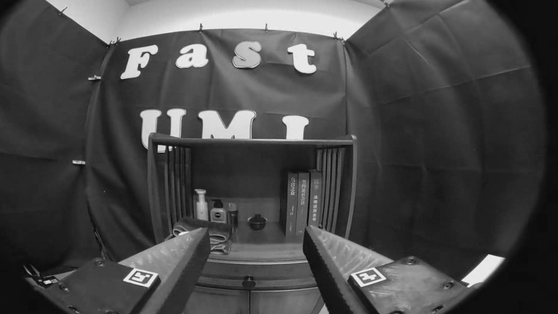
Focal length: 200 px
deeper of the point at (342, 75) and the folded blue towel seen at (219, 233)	the point at (342, 75)
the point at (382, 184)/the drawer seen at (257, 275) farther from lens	the point at (382, 184)
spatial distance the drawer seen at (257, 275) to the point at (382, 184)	89.4 centimeters
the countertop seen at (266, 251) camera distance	56.6 centimeters
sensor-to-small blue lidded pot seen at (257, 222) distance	73.1 centimeters
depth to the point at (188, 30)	119.3 centimeters
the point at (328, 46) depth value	137.9 centimeters
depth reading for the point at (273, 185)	85.2 centimeters
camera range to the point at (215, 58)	118.6 centimeters
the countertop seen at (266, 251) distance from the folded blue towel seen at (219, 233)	16.1 centimeters
